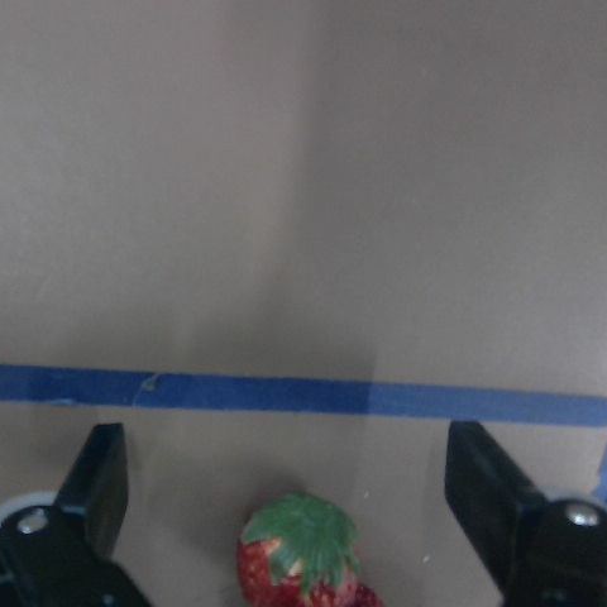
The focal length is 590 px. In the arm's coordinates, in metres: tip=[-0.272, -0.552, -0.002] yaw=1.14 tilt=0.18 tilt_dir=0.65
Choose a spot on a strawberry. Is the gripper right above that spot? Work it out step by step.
Strawberry: at (299, 562)
Where the gripper would land: (285, 445)
Error right in the picture ≈ -0.002 m
Error up in the picture ≈ -0.017 m
Picture right, in the arm's axes = (cos(yaw), sin(yaw)) = (cos(1.14), sin(1.14)) = (0.418, 0.909)
Picture up, in the arm's axes = (-sin(yaw), cos(yaw)) = (-0.909, 0.418)
Move = error right · picture right + error up · picture up = -0.002 · (0.418, 0.909) + (-0.017) · (-0.909, 0.418) = (0.015, -0.009) m
New position = tip + move = (-0.272, -0.552) + (0.015, -0.009) = (-0.257, -0.561) m
Length of the move = √(0.015² + (-0.009)²) = 0.017 m
Lined up (within 0.02 m)? 0.017 < 0.02, so yes
